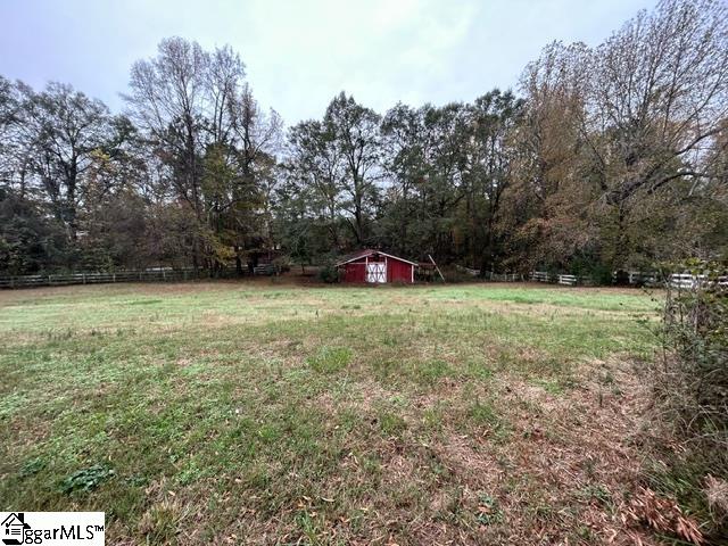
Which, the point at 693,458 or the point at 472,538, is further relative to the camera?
the point at 693,458

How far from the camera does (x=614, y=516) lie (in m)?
1.77

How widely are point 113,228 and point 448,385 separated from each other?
25266 mm

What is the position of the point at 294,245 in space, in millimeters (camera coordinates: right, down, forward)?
(-5145, -2050, 21422)

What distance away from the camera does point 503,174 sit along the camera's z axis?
23359 millimetres

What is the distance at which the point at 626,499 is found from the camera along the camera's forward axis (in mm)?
1884

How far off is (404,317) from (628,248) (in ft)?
53.5

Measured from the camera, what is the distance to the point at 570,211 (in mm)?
17766

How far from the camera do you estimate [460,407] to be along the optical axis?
3008mm

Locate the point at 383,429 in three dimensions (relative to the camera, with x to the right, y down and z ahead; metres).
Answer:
(0.18, 1.43, 2.66)

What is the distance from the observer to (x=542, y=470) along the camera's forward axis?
84.7 inches

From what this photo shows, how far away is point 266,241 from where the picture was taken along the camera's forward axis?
24547mm

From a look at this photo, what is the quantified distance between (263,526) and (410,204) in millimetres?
26124

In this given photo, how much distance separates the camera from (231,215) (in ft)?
76.8

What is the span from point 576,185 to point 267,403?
2090cm

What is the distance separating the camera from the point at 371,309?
897cm

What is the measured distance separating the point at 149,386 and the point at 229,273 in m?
23.1

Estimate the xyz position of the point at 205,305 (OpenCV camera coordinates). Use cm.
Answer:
(-571, 117, 1048)

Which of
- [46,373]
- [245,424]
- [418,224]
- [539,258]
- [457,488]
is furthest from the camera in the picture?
[418,224]

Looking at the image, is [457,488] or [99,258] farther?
[99,258]

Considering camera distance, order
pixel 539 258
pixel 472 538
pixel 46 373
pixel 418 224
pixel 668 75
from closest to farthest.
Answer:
1. pixel 472 538
2. pixel 46 373
3. pixel 668 75
4. pixel 539 258
5. pixel 418 224

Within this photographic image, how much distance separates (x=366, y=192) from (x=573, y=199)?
15515 mm
